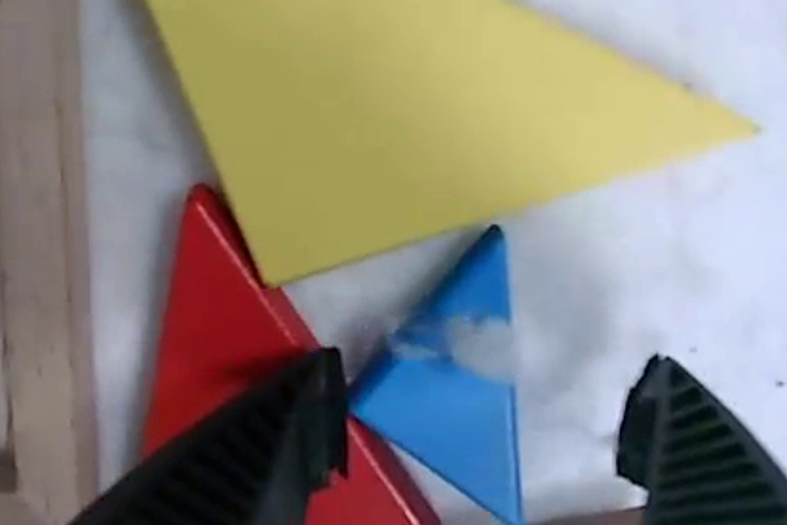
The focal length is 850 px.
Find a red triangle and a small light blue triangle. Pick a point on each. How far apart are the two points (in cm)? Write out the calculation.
Red triangle: pixel (217, 322), depth ≈ 12.4 cm
Small light blue triangle: pixel (462, 377), depth ≈ 12.4 cm
Difference across the image ≈ 3.6 cm
Depth difference = 12.4 − 12.4 = 0.0 cm
Straight-line distance = √(difference across the image² + depth difference²) = √(3.6² + 0.0²) = 3.6 cm
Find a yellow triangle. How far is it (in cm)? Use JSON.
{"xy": [369, 82], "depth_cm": 11.1}
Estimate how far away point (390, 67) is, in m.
0.11
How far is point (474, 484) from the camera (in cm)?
13.0
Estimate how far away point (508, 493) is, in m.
0.13
